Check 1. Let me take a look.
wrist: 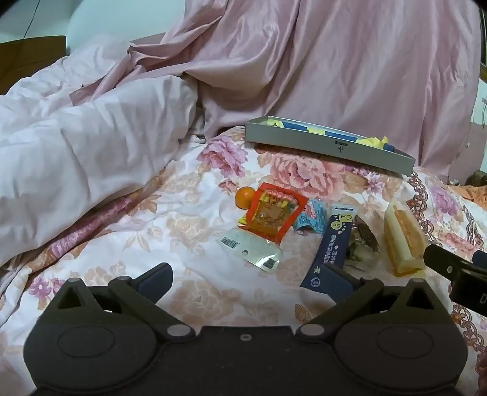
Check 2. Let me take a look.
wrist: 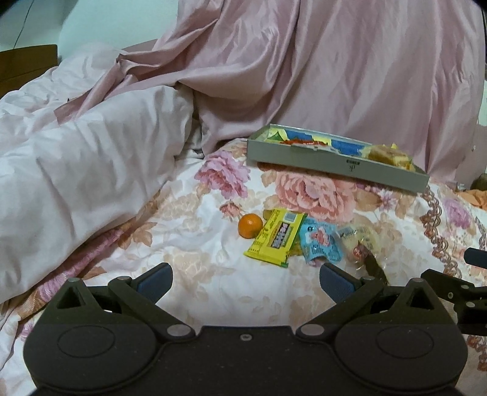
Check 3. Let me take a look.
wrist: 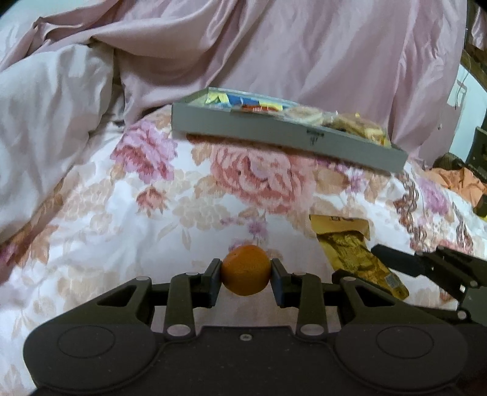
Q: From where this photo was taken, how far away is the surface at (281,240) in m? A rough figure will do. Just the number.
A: 0.25
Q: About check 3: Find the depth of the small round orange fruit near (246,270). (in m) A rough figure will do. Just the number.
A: 0.13
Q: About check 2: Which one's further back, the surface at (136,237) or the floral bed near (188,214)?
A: floral bed near (188,214)
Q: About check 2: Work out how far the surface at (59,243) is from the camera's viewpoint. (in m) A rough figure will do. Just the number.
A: 0.17
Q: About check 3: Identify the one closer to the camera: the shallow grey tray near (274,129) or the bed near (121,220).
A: bed
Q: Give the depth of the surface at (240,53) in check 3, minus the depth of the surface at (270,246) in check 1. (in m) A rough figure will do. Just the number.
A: 0.21
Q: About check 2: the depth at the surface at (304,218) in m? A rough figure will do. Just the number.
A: 0.33
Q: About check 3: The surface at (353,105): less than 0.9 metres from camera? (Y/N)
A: Y.
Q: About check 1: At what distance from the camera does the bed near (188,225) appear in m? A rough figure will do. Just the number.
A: 0.29
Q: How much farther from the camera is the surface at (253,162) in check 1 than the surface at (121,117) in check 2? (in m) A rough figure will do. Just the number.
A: 0.18
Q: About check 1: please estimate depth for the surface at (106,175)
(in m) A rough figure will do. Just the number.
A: 0.26
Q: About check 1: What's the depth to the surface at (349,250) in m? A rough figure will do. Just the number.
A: 0.27
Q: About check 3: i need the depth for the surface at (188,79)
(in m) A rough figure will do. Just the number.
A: 0.42
